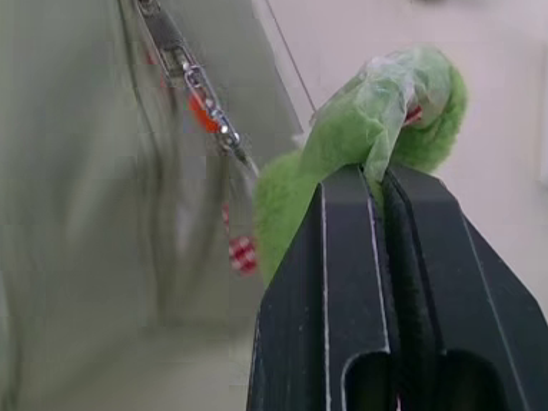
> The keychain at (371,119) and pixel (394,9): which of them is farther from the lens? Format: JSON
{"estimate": "pixel (394,9)"}
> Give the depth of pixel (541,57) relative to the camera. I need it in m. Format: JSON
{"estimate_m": 0.470}
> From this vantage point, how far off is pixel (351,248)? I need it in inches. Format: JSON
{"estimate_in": 2.6}
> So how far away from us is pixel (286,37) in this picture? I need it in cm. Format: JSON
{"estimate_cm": 37.6}
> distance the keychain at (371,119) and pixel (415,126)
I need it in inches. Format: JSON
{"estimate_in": 0.8}
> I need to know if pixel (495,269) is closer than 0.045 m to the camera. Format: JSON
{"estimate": false}
